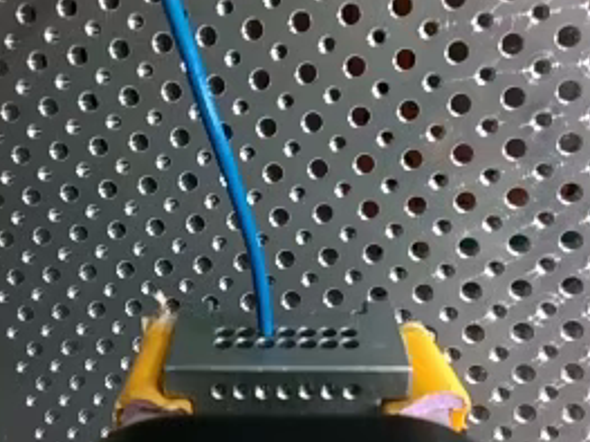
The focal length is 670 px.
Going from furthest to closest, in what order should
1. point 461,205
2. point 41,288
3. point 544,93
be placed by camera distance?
point 41,288 > point 461,205 > point 544,93

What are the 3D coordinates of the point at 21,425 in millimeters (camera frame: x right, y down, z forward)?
(-151, 112, 365)

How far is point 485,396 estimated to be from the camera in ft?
1.014

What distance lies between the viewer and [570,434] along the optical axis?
30.7cm

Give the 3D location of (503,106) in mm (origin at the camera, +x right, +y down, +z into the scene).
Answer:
(83, -45, 273)

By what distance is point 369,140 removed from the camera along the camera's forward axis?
286 millimetres

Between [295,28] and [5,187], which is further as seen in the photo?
[5,187]

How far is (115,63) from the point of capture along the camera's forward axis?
0.975 feet

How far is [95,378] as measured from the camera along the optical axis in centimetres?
34.6

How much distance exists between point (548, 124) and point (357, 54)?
80 millimetres

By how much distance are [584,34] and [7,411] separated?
334 mm

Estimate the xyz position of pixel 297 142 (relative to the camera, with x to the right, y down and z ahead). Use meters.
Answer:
(0.001, -0.034, 0.292)

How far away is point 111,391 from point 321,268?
5.26 inches

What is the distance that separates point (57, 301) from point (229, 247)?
9.8 centimetres

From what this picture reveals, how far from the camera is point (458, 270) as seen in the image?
295mm

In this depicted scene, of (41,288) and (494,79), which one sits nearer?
(494,79)

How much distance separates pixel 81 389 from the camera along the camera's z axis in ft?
1.148

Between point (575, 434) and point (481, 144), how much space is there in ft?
0.459

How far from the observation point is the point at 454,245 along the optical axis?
29.2 cm

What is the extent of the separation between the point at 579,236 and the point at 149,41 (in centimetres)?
19.9

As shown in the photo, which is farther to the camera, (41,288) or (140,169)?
(41,288)

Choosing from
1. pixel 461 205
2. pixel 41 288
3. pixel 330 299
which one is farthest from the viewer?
pixel 41 288

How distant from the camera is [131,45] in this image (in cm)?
29.3
